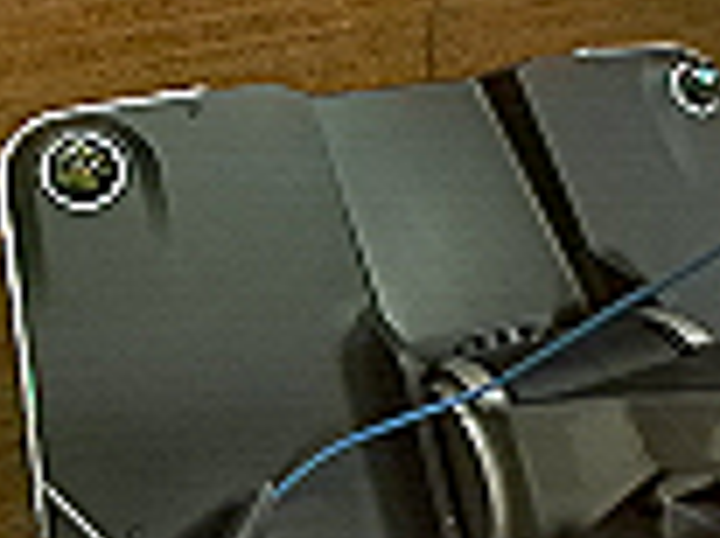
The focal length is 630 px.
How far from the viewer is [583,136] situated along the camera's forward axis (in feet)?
1.787

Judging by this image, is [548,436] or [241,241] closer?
[548,436]

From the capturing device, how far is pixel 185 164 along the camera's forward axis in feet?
1.471

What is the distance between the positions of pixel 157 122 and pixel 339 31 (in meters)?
0.400

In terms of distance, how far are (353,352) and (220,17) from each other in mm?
505

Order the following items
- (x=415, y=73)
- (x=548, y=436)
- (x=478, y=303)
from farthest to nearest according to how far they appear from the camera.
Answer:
(x=415, y=73)
(x=478, y=303)
(x=548, y=436)

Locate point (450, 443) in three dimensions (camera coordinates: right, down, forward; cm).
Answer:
(5.2, 9.9, 36.5)

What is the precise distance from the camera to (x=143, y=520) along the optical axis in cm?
38.1

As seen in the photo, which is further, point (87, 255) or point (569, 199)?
point (569, 199)

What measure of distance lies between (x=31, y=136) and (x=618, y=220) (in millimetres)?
450

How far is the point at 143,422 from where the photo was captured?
1.301 feet

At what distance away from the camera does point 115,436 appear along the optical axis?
391 millimetres

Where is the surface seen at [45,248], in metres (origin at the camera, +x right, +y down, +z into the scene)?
(-0.203, -0.014, 0.409)

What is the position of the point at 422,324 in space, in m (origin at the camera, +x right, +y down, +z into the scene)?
(0.047, 0.041, 0.474)

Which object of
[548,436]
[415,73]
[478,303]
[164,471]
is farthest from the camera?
[415,73]

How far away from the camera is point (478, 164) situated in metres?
0.548

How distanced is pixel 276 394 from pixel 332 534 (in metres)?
0.091

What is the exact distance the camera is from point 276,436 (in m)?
0.406

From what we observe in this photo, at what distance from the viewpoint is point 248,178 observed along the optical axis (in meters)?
0.457

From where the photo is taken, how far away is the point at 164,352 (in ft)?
1.346

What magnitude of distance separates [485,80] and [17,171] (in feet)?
1.291

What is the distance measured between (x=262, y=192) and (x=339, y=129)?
11.0cm

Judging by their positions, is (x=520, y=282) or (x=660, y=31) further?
(x=660, y=31)
